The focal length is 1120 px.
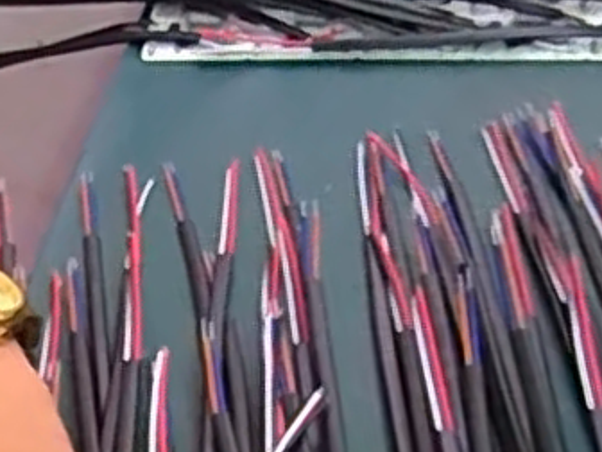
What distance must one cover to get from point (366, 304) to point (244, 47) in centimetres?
13.5

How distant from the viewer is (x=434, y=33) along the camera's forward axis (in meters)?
0.41

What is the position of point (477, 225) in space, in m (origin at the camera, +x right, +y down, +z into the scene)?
(0.052, -0.001, 0.343)

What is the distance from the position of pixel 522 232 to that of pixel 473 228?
0.045ft

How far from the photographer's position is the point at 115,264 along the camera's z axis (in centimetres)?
33.2

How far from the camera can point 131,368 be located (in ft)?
0.97

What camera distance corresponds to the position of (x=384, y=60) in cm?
41.0

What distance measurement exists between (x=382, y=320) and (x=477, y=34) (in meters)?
0.14

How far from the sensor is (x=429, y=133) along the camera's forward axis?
14.83 inches

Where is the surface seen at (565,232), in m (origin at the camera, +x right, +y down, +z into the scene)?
(0.076, 0.001, 0.337)

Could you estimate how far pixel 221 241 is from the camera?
13.32 inches

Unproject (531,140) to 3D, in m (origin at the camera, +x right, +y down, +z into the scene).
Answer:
(0.073, -0.028, 0.371)

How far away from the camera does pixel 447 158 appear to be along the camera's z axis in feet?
1.21

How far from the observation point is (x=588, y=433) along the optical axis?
0.29 m

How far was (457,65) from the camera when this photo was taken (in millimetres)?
408
